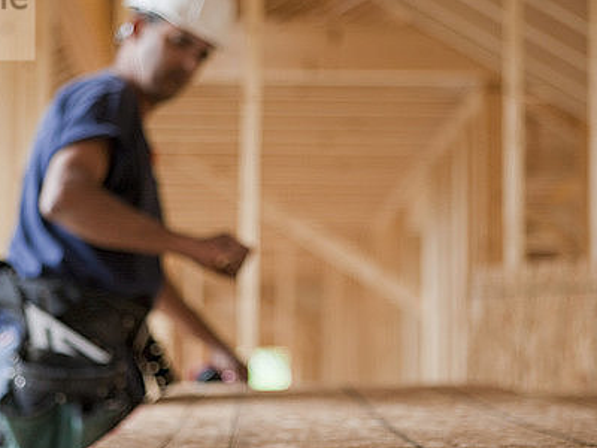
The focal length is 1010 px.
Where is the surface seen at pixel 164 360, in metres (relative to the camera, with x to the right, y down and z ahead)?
(-0.37, 0.37, 2.74)

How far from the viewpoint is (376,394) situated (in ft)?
8.75

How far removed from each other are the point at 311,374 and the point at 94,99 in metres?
12.0

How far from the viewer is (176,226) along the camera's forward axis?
11052 millimetres

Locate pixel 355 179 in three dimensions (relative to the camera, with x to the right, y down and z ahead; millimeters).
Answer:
(546, -418, 9645)

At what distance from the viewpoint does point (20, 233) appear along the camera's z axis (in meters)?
2.35

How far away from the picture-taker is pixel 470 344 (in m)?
4.05

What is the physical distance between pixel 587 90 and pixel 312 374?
8.52m

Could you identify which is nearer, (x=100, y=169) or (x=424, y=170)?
(x=100, y=169)

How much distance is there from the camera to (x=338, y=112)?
7.85 m

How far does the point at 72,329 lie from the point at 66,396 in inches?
5.8

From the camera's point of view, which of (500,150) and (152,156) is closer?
(152,156)

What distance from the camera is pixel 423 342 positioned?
869 centimetres

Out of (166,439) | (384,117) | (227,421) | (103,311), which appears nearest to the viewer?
(166,439)

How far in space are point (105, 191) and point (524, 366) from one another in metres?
2.15

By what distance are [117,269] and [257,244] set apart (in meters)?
3.10

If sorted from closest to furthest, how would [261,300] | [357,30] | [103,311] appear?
[103,311], [357,30], [261,300]

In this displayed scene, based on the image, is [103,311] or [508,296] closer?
[103,311]

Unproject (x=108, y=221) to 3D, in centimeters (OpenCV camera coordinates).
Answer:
(-39, 0, 207)

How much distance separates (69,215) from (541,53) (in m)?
4.48

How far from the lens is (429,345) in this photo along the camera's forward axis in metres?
8.17

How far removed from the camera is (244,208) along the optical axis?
217 inches

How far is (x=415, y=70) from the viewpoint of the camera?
676 centimetres
